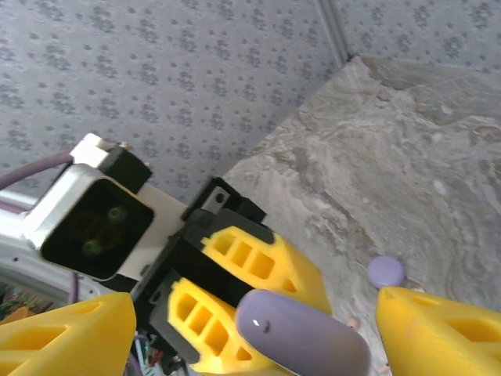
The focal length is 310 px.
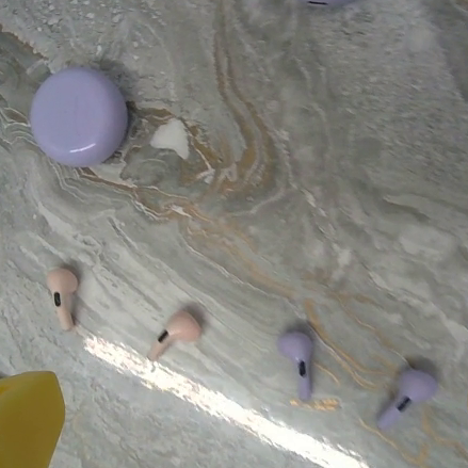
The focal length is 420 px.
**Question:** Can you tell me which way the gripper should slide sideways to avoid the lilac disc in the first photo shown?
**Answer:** Left

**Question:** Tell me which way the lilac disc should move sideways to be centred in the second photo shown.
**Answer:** Right

